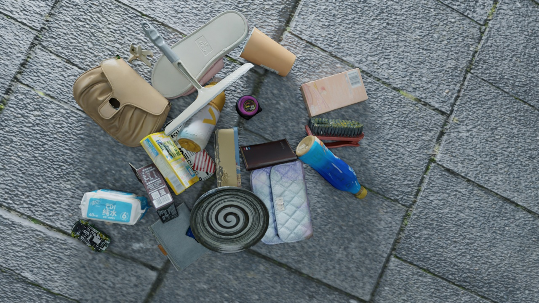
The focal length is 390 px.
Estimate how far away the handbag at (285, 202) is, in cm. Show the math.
Edge pixels: (274, 165), (289, 242)
True span ≈ 19.0 cm
Apparent span = sqrt((289 - 274)^2 + (242 - 165)^2) = 78 px
Depth = focal length * true span / apparent span = 390 * 19.0 / 78 = 95.0 cm
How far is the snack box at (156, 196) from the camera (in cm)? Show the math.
Edge pixels: (129, 162), (163, 223)
True span ≈ 15.5 cm
Apparent span = sqrt((163 - 129)^2 + (223 - 162)^2) = 70 px
Depth = focal length * true span / apparent span = 390 * 15.5 / 70 = 86.4 cm
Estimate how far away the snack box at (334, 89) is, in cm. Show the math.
Edge pixels: (303, 101), (363, 83)
True span ≈ 15.8 cm
Apparent span = sqrt((363 - 303)^2 + (101 - 83)^2) = 63 px
Depth = focal length * true span / apparent span = 390 * 15.8 / 63 = 97.8 cm
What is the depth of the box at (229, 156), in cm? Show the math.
Edge pixels: (225, 128), (229, 186)
True span ≈ 13.4 cm
Apparent span = sqrt((229 - 225)^2 + (186 - 128)^2) = 58 px
Depth = focal length * true span / apparent span = 390 * 13.4 / 58 = 90.1 cm
